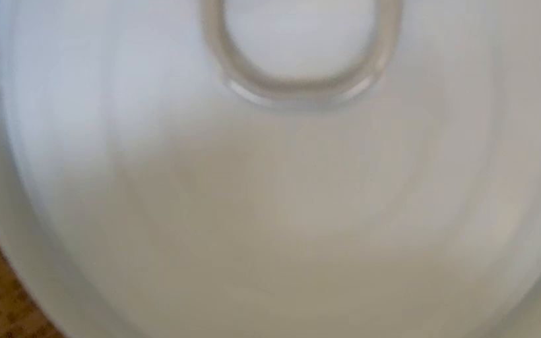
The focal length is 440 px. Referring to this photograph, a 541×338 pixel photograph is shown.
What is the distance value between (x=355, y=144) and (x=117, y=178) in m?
0.029

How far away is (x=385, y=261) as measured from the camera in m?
0.053

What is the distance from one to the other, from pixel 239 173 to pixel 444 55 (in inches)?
1.06

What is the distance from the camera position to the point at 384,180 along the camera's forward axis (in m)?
0.053

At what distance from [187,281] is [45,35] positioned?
31 millimetres

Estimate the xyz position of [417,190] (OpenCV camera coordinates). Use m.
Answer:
(0.018, 0.003, 0.053)

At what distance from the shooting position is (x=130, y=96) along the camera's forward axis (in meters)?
0.055

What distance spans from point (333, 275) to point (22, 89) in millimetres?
42

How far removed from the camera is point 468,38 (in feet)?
0.169

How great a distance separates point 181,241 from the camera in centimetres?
5.6

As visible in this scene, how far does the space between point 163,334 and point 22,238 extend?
0.79 inches

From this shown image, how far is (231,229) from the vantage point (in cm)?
5.5

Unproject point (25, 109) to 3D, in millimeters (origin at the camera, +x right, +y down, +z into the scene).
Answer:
(-28, -6, 56)

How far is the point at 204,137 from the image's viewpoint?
0.180ft

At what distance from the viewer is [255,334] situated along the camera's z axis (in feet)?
0.182

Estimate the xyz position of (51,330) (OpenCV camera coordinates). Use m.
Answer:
(-0.041, 0.029, 0.083)

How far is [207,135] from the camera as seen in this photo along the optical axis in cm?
5.5

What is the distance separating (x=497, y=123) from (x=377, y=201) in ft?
0.053
